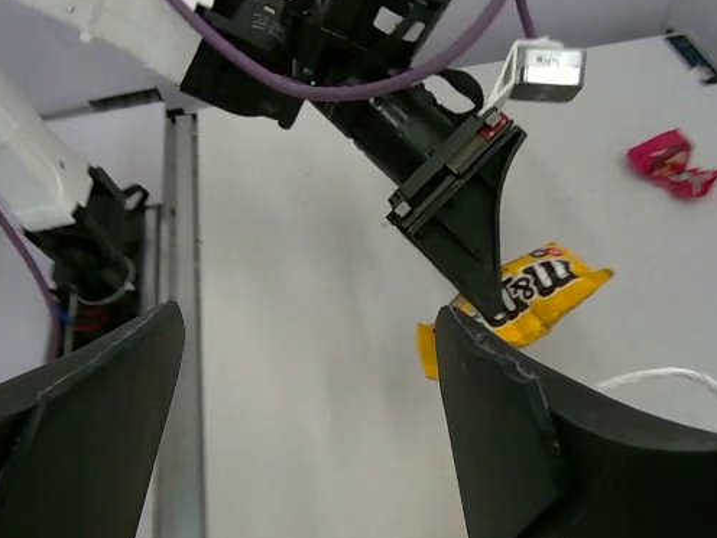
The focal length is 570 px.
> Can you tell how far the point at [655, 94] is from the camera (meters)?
0.743 meters.
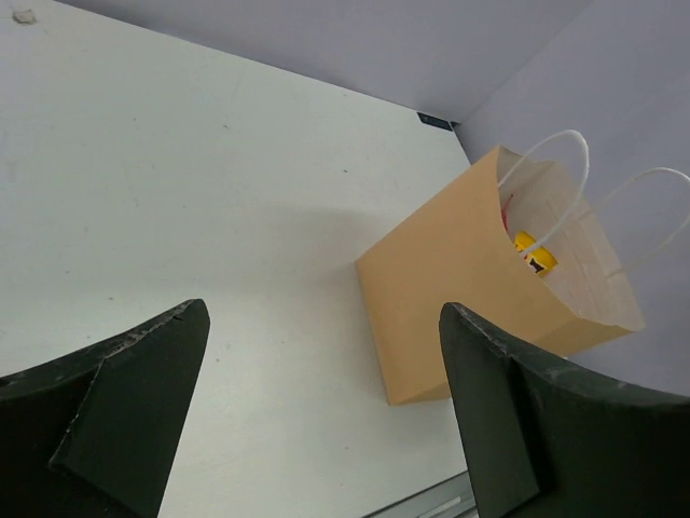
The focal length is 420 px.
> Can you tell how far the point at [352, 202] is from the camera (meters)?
0.682 meters.
